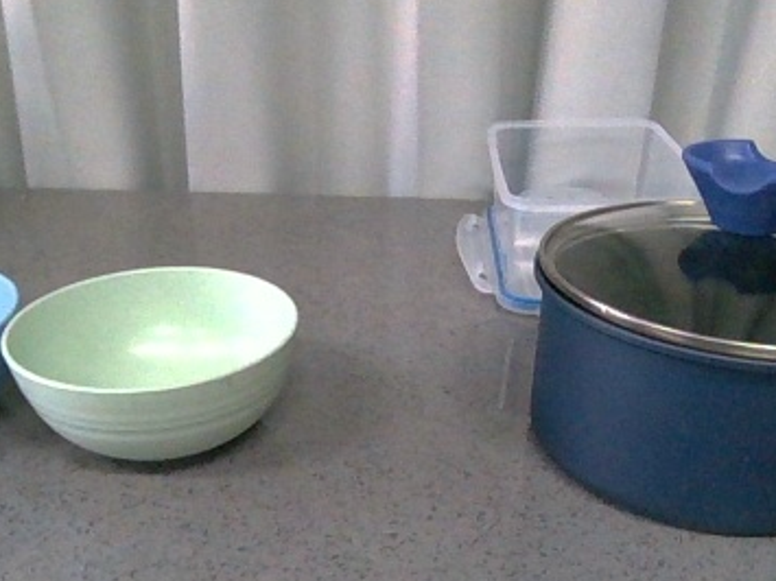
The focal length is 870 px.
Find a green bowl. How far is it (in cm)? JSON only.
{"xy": [149, 363], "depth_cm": 45.9}
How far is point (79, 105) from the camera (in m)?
0.743
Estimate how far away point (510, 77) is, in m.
0.720
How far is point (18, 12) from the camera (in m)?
0.705
